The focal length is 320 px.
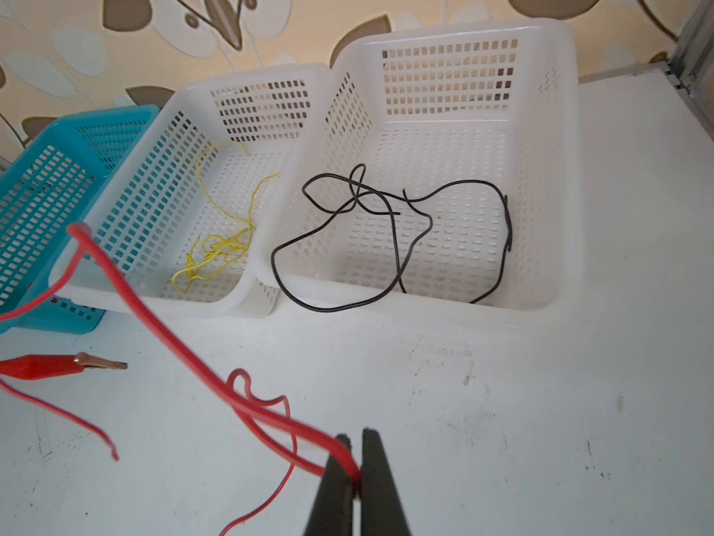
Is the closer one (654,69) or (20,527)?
(20,527)

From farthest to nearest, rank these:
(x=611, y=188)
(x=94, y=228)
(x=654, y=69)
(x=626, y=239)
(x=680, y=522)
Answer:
(x=654, y=69)
(x=94, y=228)
(x=611, y=188)
(x=626, y=239)
(x=680, y=522)

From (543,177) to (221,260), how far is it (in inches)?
15.30

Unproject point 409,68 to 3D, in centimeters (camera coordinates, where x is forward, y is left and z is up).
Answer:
(42.4, -6.8, 24.5)

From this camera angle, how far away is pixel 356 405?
1.023 ft

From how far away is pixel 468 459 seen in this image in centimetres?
27.0

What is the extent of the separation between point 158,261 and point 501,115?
49.9 cm

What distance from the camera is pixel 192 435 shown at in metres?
0.34

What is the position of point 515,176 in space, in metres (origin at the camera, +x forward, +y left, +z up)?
(0.376, -0.183, 0.099)

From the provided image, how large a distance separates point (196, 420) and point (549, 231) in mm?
379

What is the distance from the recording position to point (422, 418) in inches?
11.54

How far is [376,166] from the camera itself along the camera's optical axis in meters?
0.44

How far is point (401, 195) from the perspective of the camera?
0.41 m

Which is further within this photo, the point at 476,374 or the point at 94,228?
the point at 94,228

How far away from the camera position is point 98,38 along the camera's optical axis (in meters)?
0.45

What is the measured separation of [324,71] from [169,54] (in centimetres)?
24.1

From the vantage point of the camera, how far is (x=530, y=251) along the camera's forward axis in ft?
0.95

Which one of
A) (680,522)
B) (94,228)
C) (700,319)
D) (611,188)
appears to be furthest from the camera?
(94,228)

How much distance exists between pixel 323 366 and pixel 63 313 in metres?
0.33

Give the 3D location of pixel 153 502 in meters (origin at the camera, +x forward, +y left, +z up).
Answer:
(0.316, 0.199, -0.214)

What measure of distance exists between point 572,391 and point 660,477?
0.230ft

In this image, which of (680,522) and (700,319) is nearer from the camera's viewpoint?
(680,522)

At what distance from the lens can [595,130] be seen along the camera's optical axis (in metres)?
0.39
